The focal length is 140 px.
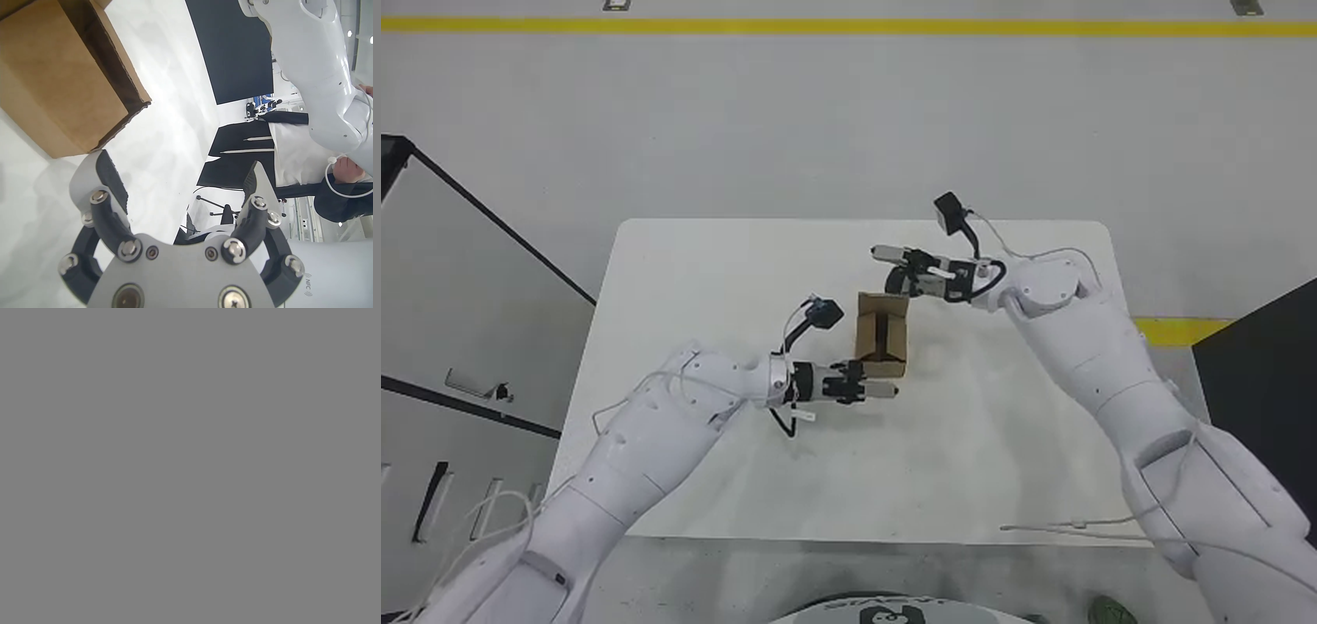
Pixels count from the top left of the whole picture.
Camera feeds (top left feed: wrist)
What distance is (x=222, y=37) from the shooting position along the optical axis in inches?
32.13

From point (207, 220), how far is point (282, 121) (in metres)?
1.85

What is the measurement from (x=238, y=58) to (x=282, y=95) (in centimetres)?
608.0

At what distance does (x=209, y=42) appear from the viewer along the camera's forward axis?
85.5 centimetres

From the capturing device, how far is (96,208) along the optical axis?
71 mm

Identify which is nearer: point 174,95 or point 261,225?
point 261,225

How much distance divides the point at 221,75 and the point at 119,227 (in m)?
1.12

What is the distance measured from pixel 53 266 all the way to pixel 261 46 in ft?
3.81

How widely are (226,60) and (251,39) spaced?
0.17 metres

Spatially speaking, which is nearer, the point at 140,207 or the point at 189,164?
the point at 140,207

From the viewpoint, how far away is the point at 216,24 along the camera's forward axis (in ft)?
2.56

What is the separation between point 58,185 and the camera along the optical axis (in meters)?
0.14

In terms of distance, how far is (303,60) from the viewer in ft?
0.61

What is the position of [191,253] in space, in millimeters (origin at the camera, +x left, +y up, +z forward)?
(-4, -41, 57)

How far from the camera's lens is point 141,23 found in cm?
23.6

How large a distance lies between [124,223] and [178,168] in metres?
0.25

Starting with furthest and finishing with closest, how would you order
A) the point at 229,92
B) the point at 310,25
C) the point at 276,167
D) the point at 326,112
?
1. the point at 229,92
2. the point at 276,167
3. the point at 326,112
4. the point at 310,25

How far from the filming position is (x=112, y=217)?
6.9 cm

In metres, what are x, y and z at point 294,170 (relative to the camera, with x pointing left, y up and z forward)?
(-0.476, -0.060, 0.573)

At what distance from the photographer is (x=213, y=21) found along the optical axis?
77.5cm

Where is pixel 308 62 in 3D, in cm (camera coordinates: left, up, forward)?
(-18.4, 13.7, 18.6)

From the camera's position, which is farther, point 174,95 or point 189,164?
point 189,164

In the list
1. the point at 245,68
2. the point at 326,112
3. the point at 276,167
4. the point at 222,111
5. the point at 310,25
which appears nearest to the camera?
the point at 310,25
